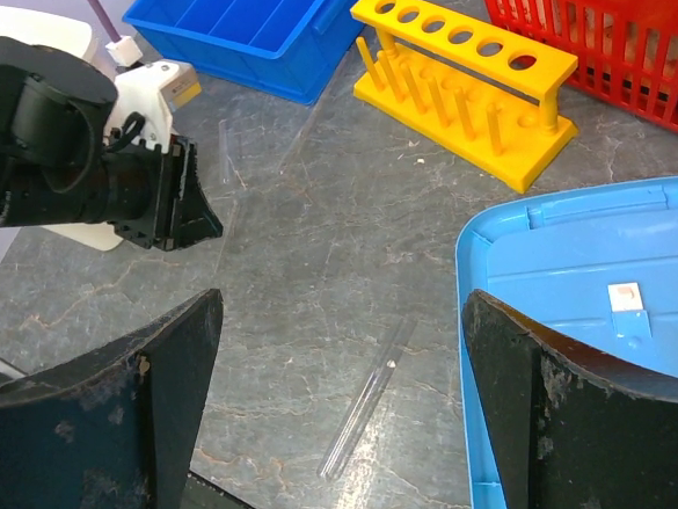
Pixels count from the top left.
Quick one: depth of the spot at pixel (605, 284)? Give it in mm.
Close to 336mm.
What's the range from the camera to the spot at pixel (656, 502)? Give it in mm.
63mm or so.
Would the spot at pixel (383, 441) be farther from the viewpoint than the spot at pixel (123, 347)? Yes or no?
yes
